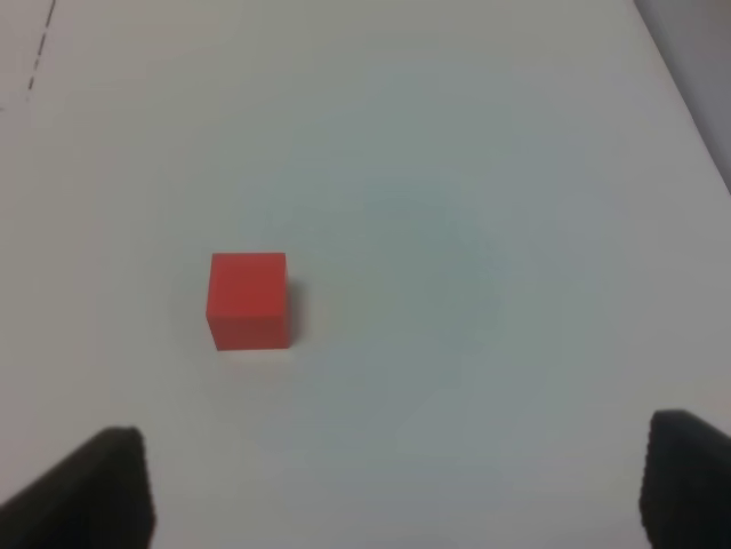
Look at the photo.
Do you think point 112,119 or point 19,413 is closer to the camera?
Point 19,413
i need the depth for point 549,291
0.434 meters
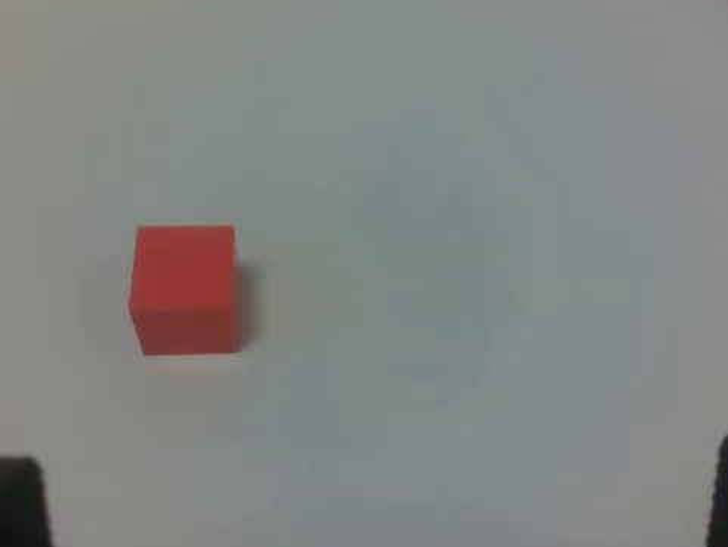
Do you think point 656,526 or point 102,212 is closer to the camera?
Point 656,526
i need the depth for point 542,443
0.386 meters
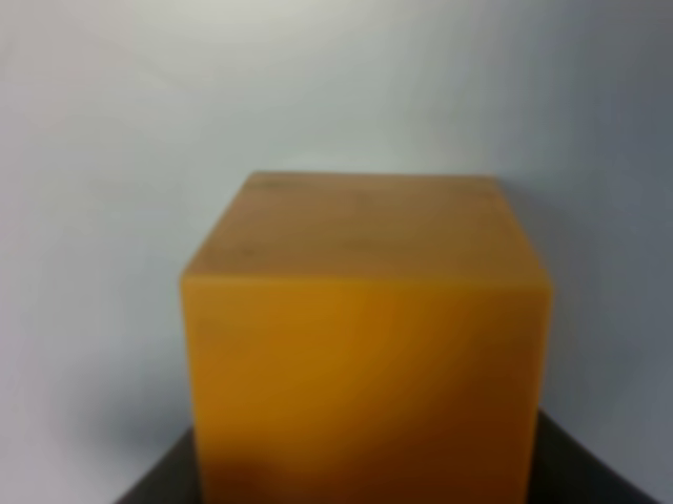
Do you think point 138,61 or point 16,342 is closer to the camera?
Point 138,61
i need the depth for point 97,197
0.113 meters
